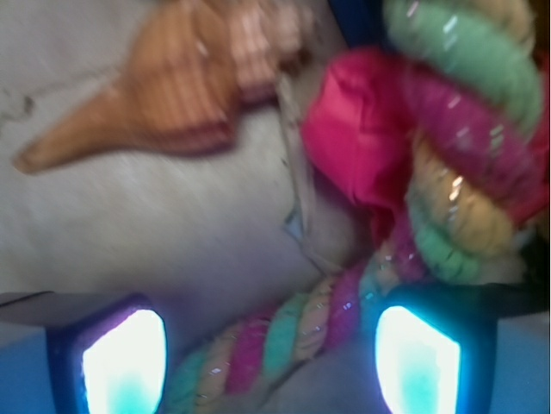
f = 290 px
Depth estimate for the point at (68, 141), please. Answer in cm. 7.3 cm
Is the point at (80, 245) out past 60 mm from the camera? yes
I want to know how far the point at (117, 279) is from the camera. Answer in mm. 82 mm
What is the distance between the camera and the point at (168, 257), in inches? 3.3 in
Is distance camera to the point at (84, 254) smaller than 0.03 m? no
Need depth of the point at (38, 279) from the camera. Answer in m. 0.079 m
